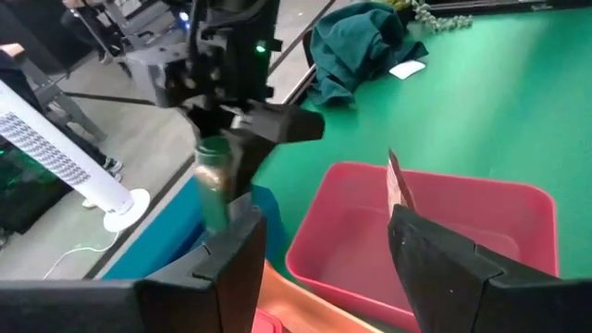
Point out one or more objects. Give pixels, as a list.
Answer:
- reddish-brown sachet (399, 185)
- pink bin (435, 213)

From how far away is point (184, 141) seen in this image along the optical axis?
2186mm

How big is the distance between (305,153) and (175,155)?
1868mm

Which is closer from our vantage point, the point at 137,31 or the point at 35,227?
the point at 35,227

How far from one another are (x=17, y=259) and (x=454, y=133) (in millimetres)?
2488

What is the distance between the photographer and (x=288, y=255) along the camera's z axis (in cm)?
25.6

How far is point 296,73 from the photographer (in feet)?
8.007

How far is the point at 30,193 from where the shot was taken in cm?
210.1

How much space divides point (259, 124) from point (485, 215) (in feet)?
0.726

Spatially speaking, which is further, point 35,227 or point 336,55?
point 35,227

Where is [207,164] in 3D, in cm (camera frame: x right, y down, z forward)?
(-8.3, -0.5, 27.3)

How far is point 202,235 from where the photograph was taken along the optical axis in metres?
0.386

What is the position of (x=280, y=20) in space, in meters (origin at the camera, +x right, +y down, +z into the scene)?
(-0.200, -1.689, 3.385)

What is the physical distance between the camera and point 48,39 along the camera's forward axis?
3.690 meters

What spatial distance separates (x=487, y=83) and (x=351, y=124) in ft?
0.670

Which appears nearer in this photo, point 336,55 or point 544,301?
point 544,301

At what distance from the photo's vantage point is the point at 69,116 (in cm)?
255.3

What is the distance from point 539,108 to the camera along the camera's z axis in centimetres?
37.4
